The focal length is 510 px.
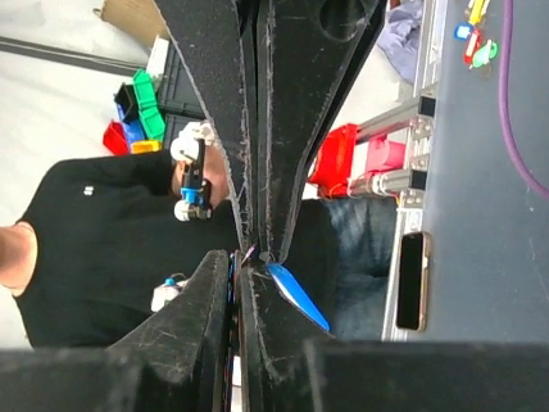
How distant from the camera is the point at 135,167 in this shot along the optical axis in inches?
44.47

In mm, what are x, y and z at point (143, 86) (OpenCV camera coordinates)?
(-558, -506, 2097)

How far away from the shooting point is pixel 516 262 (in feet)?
1.922

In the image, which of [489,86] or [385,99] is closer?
[489,86]

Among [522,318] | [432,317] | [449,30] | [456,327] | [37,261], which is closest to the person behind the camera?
[522,318]

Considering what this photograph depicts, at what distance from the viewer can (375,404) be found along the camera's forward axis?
1.26 inches

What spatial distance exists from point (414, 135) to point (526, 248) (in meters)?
0.324

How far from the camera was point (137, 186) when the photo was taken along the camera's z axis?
110.7 cm

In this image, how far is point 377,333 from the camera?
1028mm

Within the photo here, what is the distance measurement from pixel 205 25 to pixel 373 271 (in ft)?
3.334

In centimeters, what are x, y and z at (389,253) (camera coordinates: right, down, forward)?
(23.0, 9.5, 103.5)

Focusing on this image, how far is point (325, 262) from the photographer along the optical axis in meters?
1.054

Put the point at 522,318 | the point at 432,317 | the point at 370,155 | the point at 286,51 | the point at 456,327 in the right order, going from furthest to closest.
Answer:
the point at 370,155 → the point at 432,317 → the point at 456,327 → the point at 522,318 → the point at 286,51

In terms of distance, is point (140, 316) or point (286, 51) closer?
point (286, 51)

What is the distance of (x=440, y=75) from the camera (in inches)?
31.85

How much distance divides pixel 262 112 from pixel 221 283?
0.129ft

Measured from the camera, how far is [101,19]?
2.238 m

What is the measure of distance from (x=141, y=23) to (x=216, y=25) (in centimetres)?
228.6

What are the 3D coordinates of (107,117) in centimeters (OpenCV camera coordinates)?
(-80.0, -42.3, 235.6)

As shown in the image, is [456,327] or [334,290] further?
[334,290]

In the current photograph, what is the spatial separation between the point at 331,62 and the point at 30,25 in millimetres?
2637

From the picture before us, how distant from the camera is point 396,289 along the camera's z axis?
0.799 metres

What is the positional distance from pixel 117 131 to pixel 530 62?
1.973m
